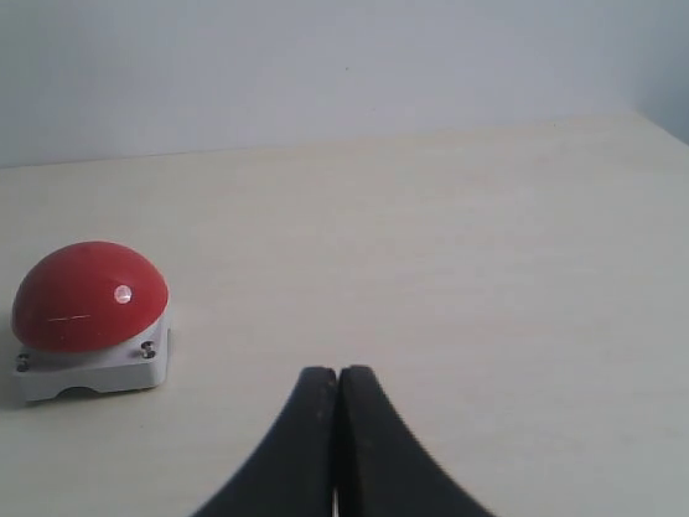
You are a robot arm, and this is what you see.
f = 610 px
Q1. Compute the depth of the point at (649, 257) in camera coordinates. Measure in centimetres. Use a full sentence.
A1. The point at (649, 257) lies at roughly 44.9 centimetres from the camera.

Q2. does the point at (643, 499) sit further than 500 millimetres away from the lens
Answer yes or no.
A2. No.

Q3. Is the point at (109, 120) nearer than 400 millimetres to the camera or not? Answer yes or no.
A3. No.

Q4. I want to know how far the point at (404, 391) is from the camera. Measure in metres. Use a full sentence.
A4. The camera sees the point at (404, 391) at a depth of 0.349 metres.

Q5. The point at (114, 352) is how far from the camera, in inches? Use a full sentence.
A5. From the viewpoint of this photo, the point at (114, 352) is 13.5 inches away.

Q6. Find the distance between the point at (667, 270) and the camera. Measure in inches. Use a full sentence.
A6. Looking through the camera, the point at (667, 270) is about 17.1 inches away.

